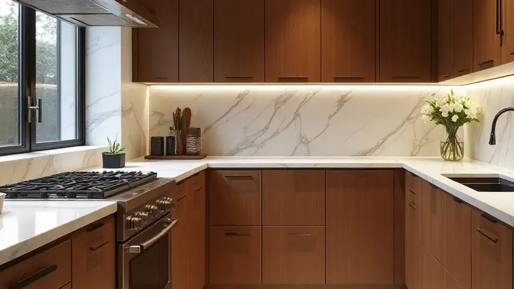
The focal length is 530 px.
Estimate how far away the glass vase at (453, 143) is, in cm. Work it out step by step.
Edges: (454, 129), (454, 161)
Real size ≈ 23.1 cm
Size in the image = 161 - 129 = 32 px
Distance from the camera = focal length * real size / size in the image = 530 * 23.1 / 32 = 382.6 cm
